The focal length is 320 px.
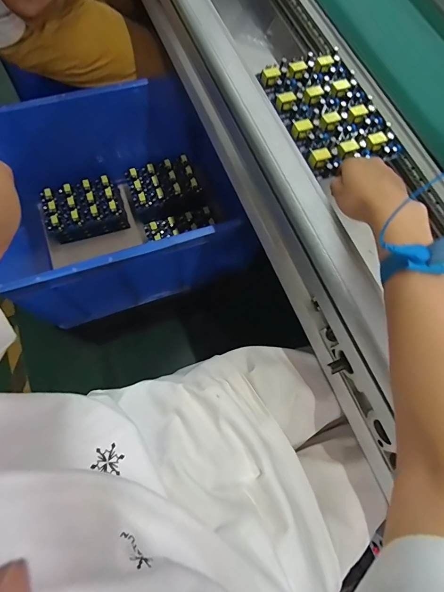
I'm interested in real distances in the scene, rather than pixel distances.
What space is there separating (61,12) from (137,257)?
56.9 cm

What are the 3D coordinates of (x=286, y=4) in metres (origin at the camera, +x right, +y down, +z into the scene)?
(0.110, -0.495, 0.547)

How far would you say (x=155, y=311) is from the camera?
3.628 ft

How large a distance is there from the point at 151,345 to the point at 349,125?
0.91 m

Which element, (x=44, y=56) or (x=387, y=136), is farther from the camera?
(x=44, y=56)

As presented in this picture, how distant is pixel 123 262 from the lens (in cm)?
59.4

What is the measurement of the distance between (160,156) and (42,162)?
12.54 inches

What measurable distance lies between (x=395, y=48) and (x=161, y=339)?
3.853ft

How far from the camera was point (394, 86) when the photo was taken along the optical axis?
1045 mm

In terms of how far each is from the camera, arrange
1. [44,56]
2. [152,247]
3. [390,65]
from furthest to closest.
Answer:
[390,65], [44,56], [152,247]

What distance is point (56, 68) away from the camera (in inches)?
29.94

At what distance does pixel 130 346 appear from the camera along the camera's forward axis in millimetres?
1106

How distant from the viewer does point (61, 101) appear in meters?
0.69

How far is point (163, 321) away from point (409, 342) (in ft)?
3.06

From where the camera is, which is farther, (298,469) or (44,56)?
(44,56)

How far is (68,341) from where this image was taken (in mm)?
1034

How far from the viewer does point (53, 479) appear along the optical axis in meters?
0.21

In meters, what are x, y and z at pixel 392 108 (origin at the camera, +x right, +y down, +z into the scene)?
(0.230, -0.252, 0.433)

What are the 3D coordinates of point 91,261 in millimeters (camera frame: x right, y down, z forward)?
(-232, -61, 571)

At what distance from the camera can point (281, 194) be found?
0.39m

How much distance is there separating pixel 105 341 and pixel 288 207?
877 mm

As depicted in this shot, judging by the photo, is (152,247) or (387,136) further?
(152,247)

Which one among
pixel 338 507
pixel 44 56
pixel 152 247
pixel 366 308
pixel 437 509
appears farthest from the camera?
pixel 44 56
